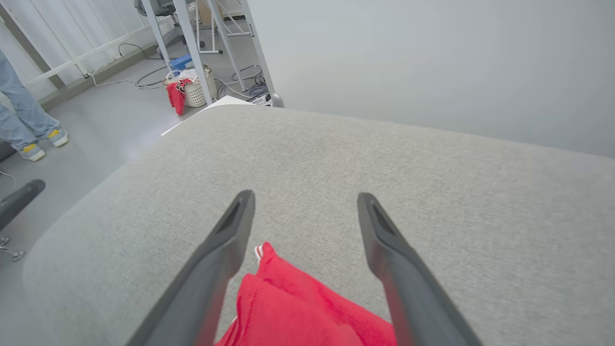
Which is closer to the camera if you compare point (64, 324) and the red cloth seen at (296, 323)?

red cloth seen at (296, 323)

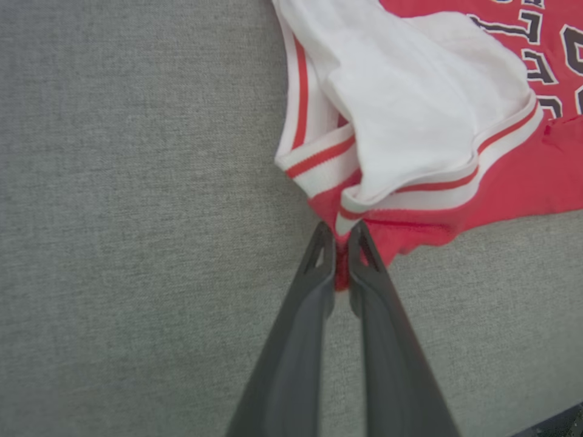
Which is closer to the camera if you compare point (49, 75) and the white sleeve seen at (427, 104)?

white sleeve seen at (427, 104)

